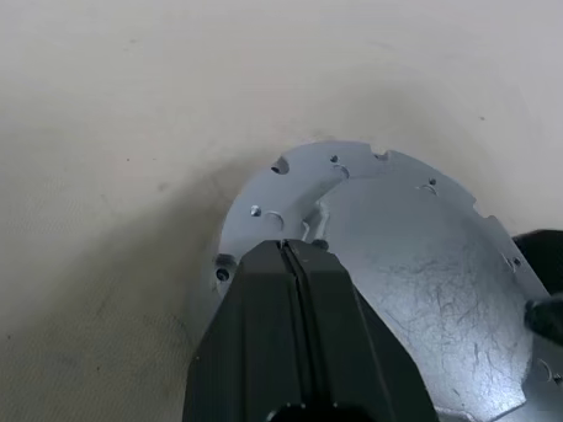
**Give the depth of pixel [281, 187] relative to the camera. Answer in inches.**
4.6 inches

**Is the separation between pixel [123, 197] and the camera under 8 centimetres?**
No

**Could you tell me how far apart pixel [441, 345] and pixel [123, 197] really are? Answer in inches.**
3.6 inches

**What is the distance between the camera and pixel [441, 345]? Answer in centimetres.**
10.4 centimetres

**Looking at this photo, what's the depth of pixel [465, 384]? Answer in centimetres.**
10.2 centimetres

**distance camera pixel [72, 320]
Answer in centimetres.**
11.4 centimetres

